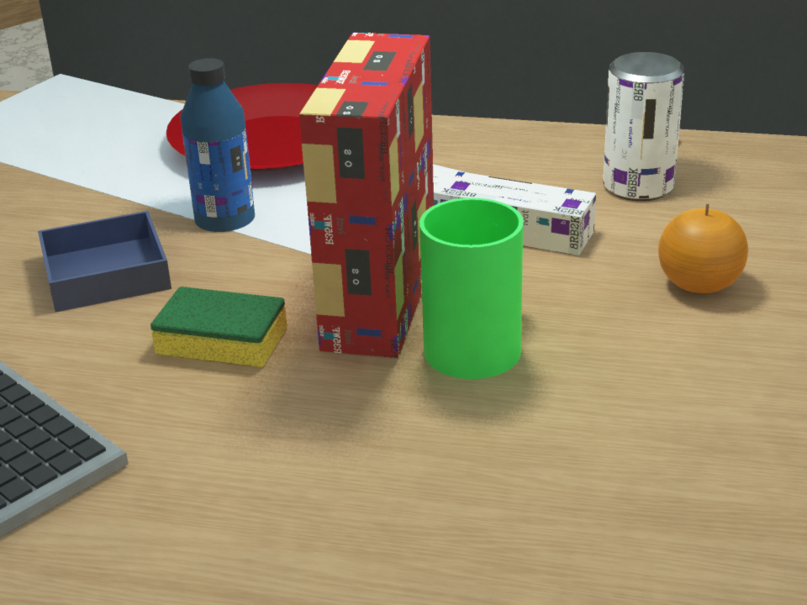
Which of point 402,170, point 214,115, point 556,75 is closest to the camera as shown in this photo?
point 402,170

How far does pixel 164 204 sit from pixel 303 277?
0.650 ft

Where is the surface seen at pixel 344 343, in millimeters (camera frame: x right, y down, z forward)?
(-45, 31, 977)

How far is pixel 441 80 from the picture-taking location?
166.4 centimetres

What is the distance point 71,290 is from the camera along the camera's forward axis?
1.044m

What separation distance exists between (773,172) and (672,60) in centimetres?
16.3

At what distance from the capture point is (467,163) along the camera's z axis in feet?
4.126

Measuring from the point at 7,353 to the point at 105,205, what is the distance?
0.247 m

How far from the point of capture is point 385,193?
2.955 feet

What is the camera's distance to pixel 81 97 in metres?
1.431

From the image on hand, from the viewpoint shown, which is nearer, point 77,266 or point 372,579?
point 372,579

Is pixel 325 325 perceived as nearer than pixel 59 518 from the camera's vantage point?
No

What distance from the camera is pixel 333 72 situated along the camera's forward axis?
37.04 inches

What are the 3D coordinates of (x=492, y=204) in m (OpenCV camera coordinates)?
(0.066, -0.072, 0.948)

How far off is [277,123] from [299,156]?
8.8cm

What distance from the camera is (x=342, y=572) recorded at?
78.3 cm

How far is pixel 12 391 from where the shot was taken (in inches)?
36.54
